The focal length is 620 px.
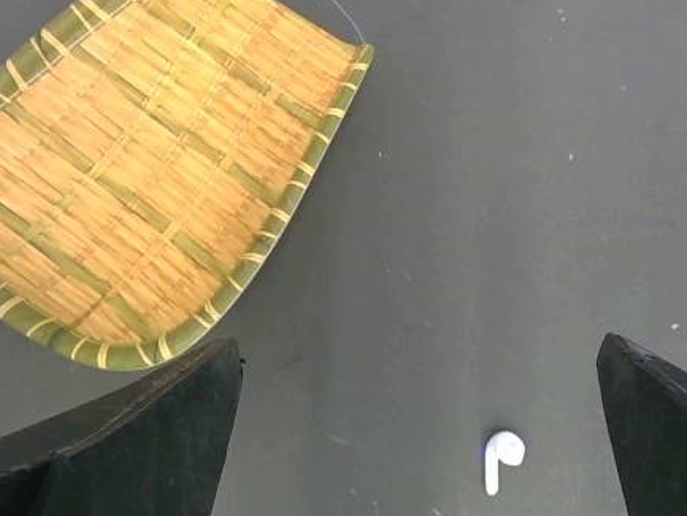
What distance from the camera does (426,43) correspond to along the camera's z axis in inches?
13.87

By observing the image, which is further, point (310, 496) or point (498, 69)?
point (498, 69)

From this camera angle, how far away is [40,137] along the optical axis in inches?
13.33

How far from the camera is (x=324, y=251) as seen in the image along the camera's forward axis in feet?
1.093

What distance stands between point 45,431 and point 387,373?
0.233 meters

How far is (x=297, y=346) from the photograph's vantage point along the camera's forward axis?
12.76 inches

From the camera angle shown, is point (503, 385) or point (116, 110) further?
point (116, 110)

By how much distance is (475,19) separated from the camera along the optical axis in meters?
0.353

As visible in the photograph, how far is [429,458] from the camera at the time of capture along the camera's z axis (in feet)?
1.005

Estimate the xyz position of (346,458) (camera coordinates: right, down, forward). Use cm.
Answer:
(0.2, 10.1, 31.0)

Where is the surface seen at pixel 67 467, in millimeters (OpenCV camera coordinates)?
(-36, 27, 84)

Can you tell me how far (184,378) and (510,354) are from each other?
0.738 ft

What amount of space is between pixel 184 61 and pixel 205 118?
0.107ft

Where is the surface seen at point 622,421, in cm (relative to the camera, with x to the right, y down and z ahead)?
(5.9, 3.5, 12.4)

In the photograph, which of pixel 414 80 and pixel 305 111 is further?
pixel 414 80

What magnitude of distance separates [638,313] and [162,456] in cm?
27.3

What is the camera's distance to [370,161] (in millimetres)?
341

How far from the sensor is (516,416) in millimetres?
306

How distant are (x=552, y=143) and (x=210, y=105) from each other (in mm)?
186

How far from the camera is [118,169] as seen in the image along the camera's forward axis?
343mm

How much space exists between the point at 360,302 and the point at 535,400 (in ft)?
0.339
